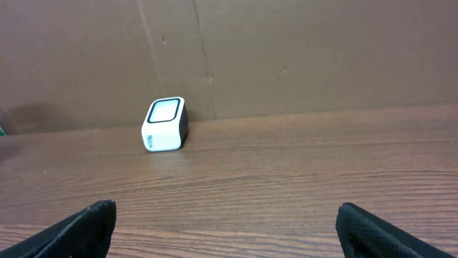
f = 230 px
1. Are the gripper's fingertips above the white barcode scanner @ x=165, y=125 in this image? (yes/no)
No.
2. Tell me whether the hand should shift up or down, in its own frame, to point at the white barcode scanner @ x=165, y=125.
Down.
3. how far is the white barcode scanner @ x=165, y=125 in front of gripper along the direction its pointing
395 millimetres.
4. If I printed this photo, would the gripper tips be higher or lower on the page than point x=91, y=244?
Higher.
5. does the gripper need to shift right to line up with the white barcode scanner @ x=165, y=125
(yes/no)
No
